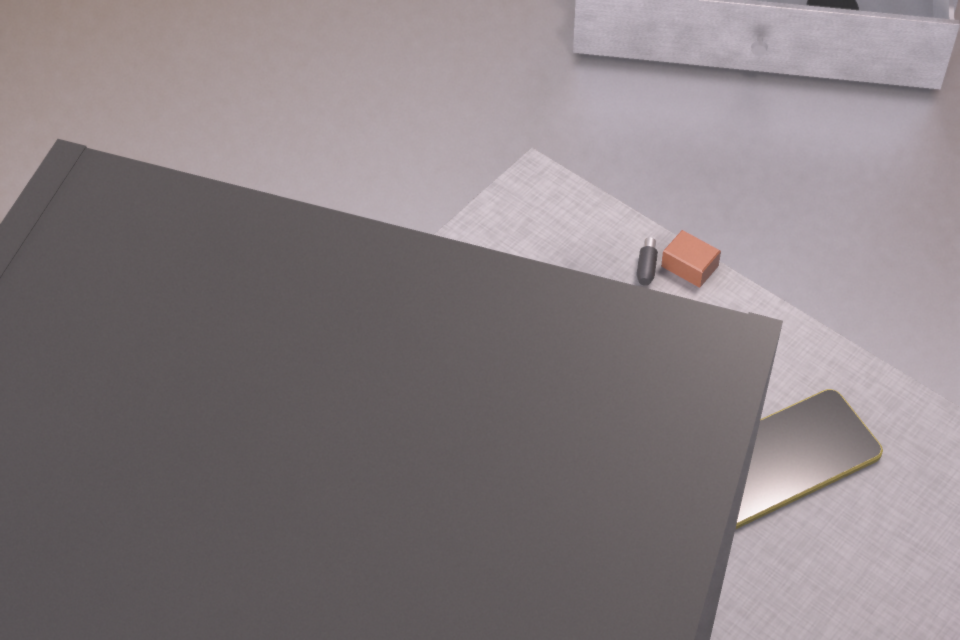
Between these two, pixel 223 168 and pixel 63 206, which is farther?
pixel 223 168

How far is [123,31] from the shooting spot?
284.1 centimetres

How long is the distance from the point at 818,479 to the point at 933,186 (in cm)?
141.4

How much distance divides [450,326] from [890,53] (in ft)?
7.174

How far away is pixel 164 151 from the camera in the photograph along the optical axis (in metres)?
2.666

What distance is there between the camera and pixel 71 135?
2691mm

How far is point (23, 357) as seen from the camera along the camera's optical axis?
631mm

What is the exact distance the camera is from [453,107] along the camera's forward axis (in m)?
2.719

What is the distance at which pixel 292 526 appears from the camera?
1.917ft

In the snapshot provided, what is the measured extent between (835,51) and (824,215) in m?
0.305

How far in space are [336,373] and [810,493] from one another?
76.4cm

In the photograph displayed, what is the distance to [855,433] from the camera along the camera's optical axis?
1333 millimetres

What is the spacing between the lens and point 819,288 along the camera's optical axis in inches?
97.53

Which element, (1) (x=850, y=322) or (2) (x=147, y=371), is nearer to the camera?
(2) (x=147, y=371)

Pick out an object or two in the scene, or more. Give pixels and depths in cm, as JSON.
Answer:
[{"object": "block", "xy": [690, 258], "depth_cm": 142.7}]

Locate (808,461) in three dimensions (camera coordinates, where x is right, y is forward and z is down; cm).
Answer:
(26.8, 131.7, 11.5)

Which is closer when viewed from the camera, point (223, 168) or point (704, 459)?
point (704, 459)

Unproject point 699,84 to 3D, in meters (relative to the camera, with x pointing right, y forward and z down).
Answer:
(0.373, 2.745, -0.400)
